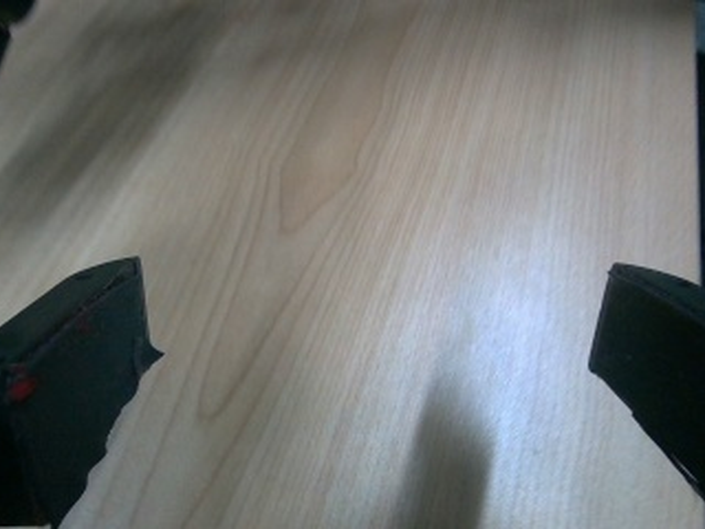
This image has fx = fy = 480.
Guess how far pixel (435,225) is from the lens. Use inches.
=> 6.1
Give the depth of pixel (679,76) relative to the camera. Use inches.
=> 8.0
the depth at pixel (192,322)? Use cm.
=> 13.1
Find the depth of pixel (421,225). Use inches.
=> 6.1
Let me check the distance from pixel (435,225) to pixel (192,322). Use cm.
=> 8.0
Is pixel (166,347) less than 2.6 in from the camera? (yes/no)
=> no
